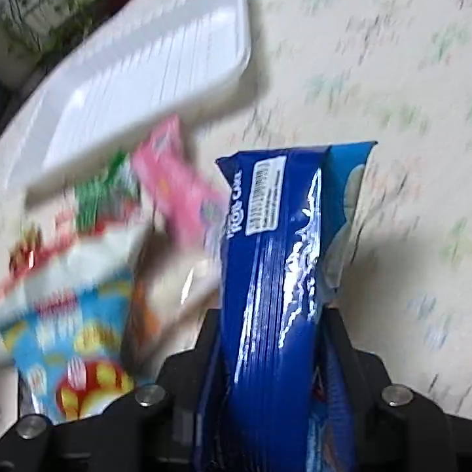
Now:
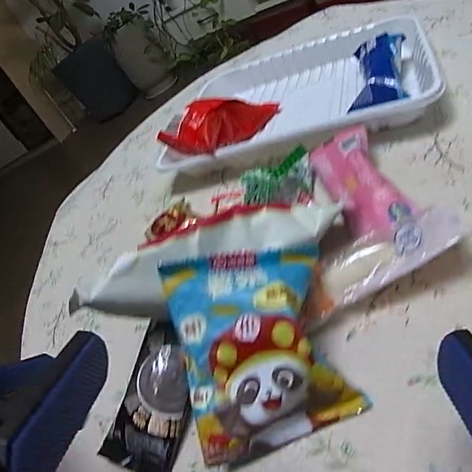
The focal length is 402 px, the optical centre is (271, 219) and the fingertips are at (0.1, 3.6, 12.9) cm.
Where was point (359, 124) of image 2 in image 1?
[171, 114]
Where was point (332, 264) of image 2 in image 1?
[155, 281]
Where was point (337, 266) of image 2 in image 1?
[159, 282]
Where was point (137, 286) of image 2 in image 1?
out of view
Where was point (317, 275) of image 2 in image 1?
[141, 298]
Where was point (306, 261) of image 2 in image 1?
[121, 289]
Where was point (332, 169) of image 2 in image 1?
[147, 173]
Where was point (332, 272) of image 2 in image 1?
[154, 289]
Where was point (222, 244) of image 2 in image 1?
[45, 289]
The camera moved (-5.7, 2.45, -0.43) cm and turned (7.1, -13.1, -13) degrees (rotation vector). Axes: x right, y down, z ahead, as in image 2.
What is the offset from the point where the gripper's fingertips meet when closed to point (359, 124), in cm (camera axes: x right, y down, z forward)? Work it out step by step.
In image 1: (171, 114)
Lens distortion: too large to triangulate
Depth: about 29.4 cm
Right of the camera: about 6.7 cm
Down from the camera: about -7.3 cm
From the fingertips = (right, down, depth) - fingertips = (6.7, -7.3, 29.4) - (0.1, 3.6, 12.9) = (6.6, -10.9, 16.5) cm
If I closed now, would that point be between the fingertips? no
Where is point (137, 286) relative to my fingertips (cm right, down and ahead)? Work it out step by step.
In image 1: out of view, so can't triangulate
Depth: about 19.1 cm
Right of the camera: about -6.7 cm
Down from the camera: about 3.3 cm
From the fingertips = (right, down, depth) - fingertips = (-6.7, 3.3, 19.1) - (0.1, 3.6, 12.9) = (-6.8, -0.3, 6.2) cm
If I closed now, would that point be between the fingertips? no
